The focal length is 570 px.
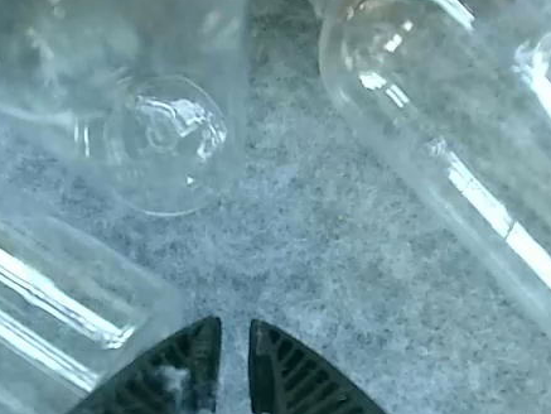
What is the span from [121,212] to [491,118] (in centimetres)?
9.5

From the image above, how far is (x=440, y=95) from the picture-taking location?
145 millimetres

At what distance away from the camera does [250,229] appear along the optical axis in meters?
0.140

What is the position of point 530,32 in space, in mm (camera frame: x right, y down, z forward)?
(65, -44, 147)

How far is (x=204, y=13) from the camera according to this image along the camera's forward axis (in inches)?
5.91

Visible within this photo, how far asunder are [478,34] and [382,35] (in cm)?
2.4

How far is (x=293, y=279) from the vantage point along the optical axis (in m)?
0.137

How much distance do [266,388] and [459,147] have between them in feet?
0.252

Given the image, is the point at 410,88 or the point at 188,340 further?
the point at 410,88

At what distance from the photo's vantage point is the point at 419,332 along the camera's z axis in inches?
5.30

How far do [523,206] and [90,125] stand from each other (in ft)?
0.359

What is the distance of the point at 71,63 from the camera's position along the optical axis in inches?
5.83

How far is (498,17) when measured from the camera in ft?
0.486

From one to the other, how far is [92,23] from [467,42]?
9.6cm

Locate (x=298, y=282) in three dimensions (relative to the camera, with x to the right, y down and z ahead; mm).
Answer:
(6, 18, 137)

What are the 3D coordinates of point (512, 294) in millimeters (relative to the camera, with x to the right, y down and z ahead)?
(57, 21, 136)

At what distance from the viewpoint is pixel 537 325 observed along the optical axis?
5.29 inches

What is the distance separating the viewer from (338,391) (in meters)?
0.100

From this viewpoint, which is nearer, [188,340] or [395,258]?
[188,340]

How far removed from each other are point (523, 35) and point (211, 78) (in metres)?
0.080
